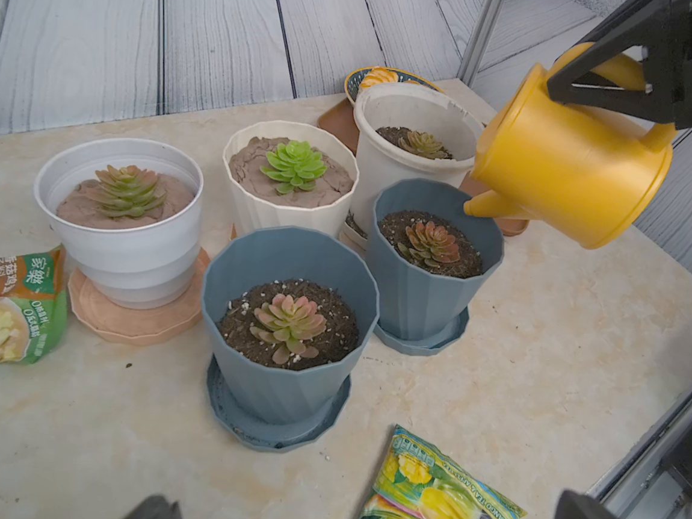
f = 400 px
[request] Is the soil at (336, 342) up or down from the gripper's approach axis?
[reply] Down
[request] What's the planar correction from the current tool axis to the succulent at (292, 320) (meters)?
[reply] Left: 0.053 m and down: 0.093 m
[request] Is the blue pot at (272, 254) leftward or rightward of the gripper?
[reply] Left
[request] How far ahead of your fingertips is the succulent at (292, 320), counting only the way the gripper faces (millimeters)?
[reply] 222 mm
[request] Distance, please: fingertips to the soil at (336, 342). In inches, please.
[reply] 9.7 in
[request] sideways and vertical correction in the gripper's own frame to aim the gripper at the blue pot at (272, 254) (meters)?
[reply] Left: 0.074 m and down: 0.058 m
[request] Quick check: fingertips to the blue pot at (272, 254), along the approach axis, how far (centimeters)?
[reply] 26.8 cm
